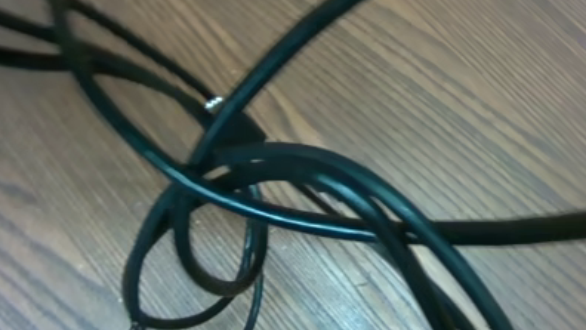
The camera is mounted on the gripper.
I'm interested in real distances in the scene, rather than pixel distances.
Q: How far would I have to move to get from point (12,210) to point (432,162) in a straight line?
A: roughly 27 centimeters
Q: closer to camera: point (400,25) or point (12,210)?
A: point (12,210)
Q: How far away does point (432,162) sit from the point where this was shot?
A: roughly 32 centimeters
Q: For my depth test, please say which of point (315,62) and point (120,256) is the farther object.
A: point (315,62)
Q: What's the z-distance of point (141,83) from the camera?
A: roughly 33 centimeters
